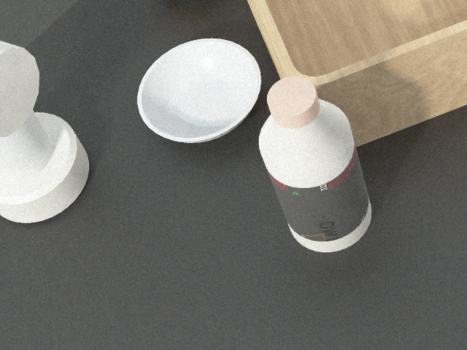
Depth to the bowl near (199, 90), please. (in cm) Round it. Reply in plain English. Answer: 88 cm from the camera.
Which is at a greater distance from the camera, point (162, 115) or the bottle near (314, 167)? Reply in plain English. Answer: The more distant is point (162, 115).
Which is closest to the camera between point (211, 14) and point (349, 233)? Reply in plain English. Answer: Point (349, 233) is closest.
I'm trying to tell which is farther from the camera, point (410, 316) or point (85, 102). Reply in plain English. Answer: Point (85, 102) is the more distant one.
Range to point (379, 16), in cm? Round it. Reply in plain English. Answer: Approximately 88 cm.
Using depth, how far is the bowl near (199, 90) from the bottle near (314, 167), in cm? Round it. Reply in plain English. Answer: It comes to 21 cm.
